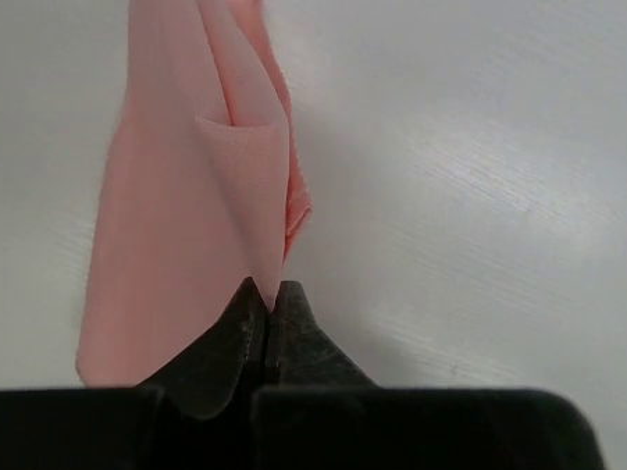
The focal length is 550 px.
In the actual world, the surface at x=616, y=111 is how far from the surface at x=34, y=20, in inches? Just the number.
14.0

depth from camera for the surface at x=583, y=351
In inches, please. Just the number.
14.9

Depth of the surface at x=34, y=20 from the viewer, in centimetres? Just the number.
30.2

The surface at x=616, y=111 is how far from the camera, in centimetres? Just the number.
34.5

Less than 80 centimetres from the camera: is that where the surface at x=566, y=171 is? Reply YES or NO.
YES

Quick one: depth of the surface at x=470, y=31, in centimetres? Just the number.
32.6

